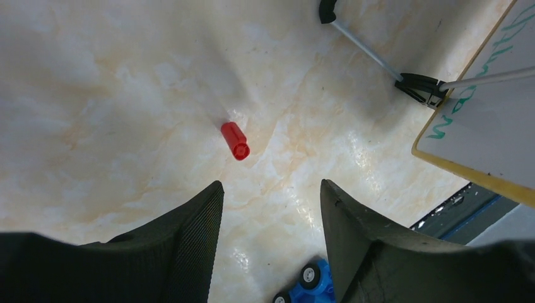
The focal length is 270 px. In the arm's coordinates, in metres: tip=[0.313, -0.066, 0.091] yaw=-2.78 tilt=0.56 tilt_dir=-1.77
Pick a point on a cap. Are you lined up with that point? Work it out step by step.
Cap: pixel (233, 135)
Where the gripper would land: (240, 139)
Gap right in the picture ~ -0.010 m
Gap up in the picture ~ 0.013 m
Picture right, in the arm's axes = (cos(yaw), sin(yaw)) = (cos(-2.78), sin(-2.78)) = (-0.935, -0.354)
Picture up, in the arm's axes = (-sin(yaw), cos(yaw)) = (0.354, -0.935)
Move = gap right * picture right + gap up * picture up = -0.010 * (-0.935, -0.354) + 0.013 * (0.354, -0.935) = (0.014, -0.009) m
New position = tip + move = (0.313, -0.066) + (0.014, -0.009) = (0.327, -0.075) m
Length of the move = sqrt(0.014**2 + (-0.009)**2) = 0.017 m
Lined up (within 0.02 m)? 0.017 < 0.02, so yes
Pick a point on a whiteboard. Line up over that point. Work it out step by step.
Whiteboard: pixel (478, 134)
Where the gripper would land: (240, 139)
Gap right in the picture ~ 0.126 m
Gap up in the picture ~ 0.023 m
Picture right, in the arm's axes = (cos(yaw), sin(yaw)) = (cos(-2.78), sin(-2.78)) = (-0.935, -0.354)
Picture up, in the arm's axes = (-sin(yaw), cos(yaw)) = (0.354, -0.935)
Move = gap right * picture right + gap up * picture up = 0.126 * (-0.935, -0.354) + 0.023 * (0.354, -0.935) = (-0.110, -0.066) m
New position = tip + move = (0.313, -0.066) + (-0.110, -0.066) = (0.203, -0.132) m
Length of the move = sqrt((-0.110)**2 + (-0.066)**2) = 0.128 m
Already lined up (within 0.02 m)? 0.128 >= 0.02, so no
